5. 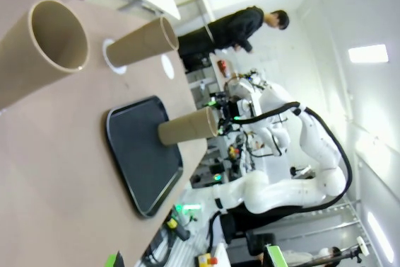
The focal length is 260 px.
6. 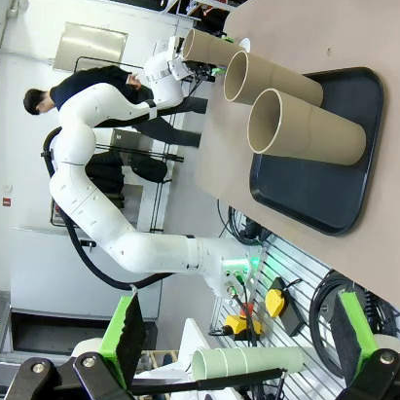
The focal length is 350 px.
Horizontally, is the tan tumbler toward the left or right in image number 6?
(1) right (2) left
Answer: (1)
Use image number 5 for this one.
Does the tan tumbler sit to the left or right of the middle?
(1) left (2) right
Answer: (1)
